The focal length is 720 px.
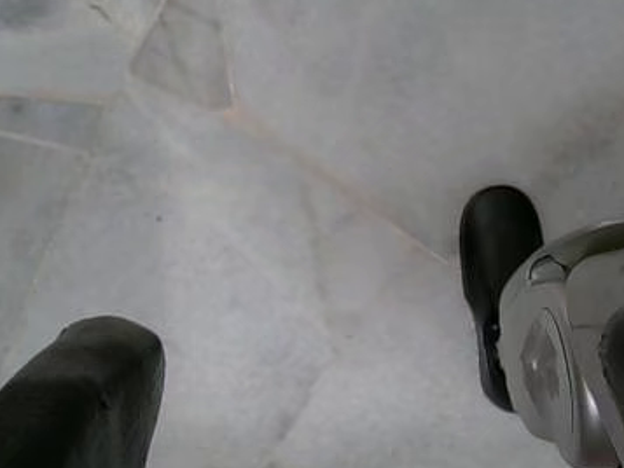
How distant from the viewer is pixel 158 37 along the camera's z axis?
0.612 meters

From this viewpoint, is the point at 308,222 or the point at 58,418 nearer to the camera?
the point at 58,418

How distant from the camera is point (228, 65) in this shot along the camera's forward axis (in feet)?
1.984

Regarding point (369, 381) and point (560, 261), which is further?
point (369, 381)

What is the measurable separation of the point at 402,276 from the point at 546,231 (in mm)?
124

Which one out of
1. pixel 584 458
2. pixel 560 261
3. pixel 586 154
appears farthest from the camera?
pixel 586 154

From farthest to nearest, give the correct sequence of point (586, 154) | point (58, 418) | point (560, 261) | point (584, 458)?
1. point (586, 154)
2. point (560, 261)
3. point (584, 458)
4. point (58, 418)

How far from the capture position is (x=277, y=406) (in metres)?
0.616

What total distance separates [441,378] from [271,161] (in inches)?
9.22

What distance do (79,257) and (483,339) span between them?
35.4 cm

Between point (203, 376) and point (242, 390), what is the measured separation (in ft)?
0.119

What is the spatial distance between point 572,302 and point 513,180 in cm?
31.3

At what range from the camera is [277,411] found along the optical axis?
2.022 ft

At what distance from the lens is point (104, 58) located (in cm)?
61.7

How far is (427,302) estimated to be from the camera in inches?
23.49

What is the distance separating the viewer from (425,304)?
59.7 cm

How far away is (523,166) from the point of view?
584 millimetres

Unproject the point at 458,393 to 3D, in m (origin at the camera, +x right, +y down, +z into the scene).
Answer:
(0.127, 0.138, 0.596)

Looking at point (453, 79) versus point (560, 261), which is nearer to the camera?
point (560, 261)

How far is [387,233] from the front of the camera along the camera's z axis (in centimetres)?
60.2

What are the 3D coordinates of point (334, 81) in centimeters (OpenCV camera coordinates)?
(1.9, -12.4, 59.5)

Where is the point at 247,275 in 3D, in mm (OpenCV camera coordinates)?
(-55, 36, 613)
